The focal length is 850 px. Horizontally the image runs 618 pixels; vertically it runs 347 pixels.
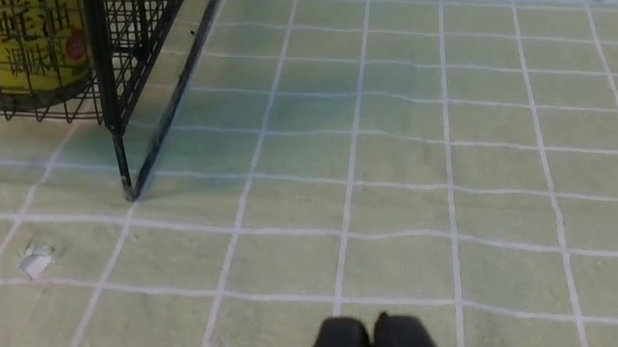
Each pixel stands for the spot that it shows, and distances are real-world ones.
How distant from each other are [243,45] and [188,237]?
176 millimetres

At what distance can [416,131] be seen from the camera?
0.45 metres

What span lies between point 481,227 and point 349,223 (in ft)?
0.20

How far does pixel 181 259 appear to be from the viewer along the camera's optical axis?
0.37 meters

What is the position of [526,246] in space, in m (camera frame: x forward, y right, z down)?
(0.376, 0.097, 0.033)

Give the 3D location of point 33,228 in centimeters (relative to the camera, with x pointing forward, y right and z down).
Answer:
(38.6, -12.3, 2.5)

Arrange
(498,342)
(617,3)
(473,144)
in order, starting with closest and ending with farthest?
(498,342), (473,144), (617,3)

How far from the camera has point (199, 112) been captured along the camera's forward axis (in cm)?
46.1

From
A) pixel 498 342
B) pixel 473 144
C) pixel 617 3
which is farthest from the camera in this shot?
pixel 617 3

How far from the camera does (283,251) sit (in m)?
0.38

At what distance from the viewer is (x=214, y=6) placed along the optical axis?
56.3 centimetres

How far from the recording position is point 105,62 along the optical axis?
0.36 metres

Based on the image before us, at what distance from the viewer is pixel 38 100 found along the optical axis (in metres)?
0.42

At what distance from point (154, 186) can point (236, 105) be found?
80mm

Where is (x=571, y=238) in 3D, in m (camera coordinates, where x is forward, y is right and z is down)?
(0.382, 0.119, 0.029)

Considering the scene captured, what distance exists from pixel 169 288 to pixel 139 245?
0.103 ft

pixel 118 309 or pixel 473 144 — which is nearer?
pixel 118 309

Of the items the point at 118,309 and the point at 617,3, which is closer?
the point at 118,309

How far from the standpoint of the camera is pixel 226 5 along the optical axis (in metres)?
0.56

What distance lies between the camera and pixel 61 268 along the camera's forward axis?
366mm

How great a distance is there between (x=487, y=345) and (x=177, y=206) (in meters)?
0.16

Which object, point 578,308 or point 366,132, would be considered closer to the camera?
point 578,308

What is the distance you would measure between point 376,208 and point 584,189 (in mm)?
104
